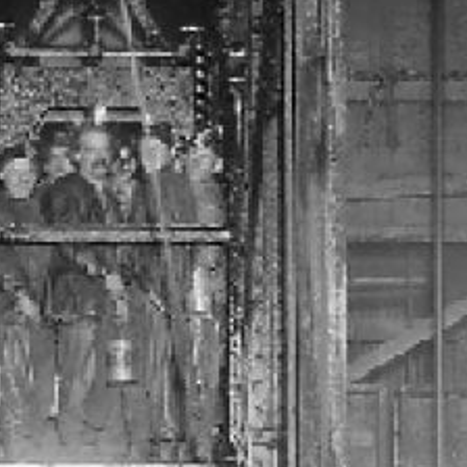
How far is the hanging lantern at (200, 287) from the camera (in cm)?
1050.8
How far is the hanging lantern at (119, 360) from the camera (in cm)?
1032.8
